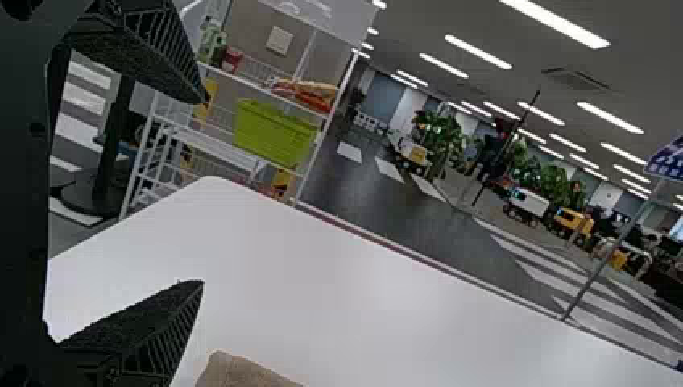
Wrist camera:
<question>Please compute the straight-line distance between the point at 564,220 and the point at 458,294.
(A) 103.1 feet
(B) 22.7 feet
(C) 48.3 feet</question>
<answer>B</answer>
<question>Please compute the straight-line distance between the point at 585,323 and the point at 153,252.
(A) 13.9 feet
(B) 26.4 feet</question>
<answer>A</answer>
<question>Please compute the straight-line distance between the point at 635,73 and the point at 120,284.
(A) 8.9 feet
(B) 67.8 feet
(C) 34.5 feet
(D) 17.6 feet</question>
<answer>D</answer>
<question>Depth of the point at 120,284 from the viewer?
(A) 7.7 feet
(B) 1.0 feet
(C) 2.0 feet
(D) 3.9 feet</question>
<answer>B</answer>
